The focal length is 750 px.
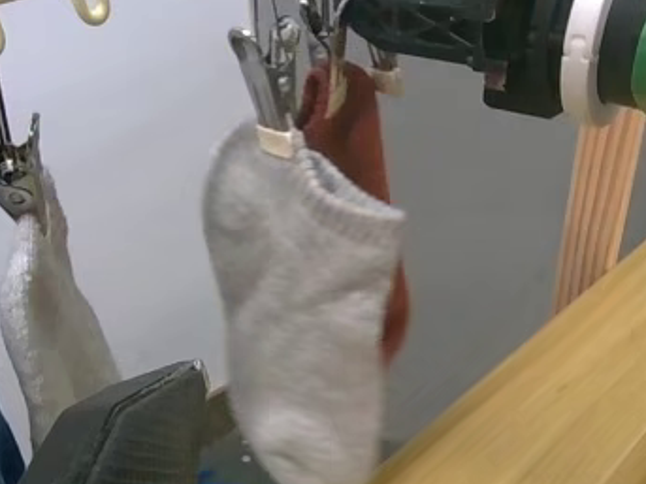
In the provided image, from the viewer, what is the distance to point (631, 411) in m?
0.40

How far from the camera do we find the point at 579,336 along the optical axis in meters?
0.46

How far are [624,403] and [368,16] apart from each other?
0.26 metres

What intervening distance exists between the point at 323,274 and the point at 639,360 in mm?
246

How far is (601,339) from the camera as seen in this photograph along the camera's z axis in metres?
0.46

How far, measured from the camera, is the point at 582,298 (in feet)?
1.64

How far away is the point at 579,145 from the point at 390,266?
25.6cm

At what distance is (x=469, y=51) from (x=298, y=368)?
0.15m

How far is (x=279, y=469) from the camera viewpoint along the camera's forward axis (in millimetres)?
340

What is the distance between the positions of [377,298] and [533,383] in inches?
6.78

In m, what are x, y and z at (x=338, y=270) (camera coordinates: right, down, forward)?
(0.007, 0.012, 0.298)

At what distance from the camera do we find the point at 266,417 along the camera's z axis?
33.6 centimetres

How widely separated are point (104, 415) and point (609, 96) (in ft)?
0.71

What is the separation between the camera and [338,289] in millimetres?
302

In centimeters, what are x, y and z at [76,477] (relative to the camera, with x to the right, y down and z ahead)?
(-2.3, 2.2, 6.9)

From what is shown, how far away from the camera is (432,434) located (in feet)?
1.29

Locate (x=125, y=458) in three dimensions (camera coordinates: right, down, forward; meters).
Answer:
(-0.020, 0.022, 0.077)

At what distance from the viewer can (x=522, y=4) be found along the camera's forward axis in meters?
0.26
